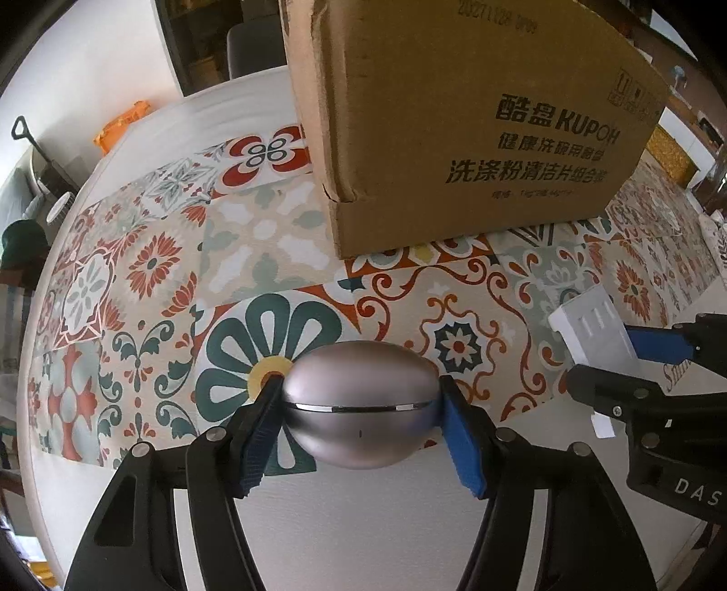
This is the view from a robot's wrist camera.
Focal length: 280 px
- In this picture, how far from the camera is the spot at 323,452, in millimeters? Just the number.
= 92
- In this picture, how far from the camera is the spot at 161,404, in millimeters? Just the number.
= 118
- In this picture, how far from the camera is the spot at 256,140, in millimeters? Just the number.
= 220
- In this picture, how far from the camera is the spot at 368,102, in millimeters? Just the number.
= 70
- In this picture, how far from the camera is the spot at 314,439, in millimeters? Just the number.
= 92
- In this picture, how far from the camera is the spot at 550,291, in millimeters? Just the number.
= 145
